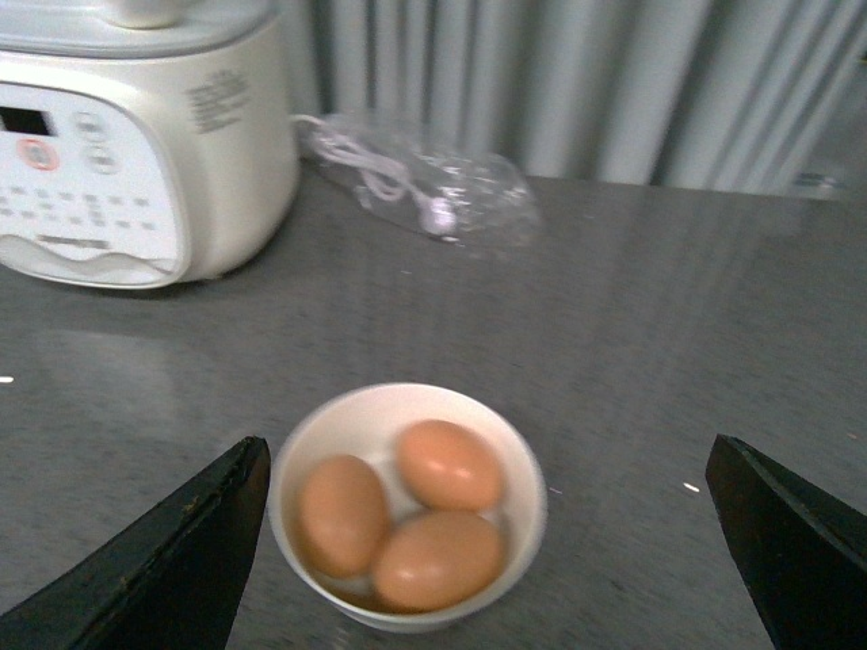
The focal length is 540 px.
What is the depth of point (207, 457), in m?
0.295
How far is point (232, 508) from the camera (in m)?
0.084
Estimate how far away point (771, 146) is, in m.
0.574
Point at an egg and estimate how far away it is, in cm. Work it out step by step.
Location: (450, 467)
Endpoints: (397, 465), (499, 465)
Size in the image = 499 - 397 = 102 px
Actual size: about 4.9 cm
Depth = focal length * actual size / size in the image = 540 * 4.9 / 102 = 25.9 cm
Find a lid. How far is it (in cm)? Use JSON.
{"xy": [64, 27], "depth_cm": 29.4}
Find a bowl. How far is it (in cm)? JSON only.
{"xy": [362, 420], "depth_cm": 27.4}
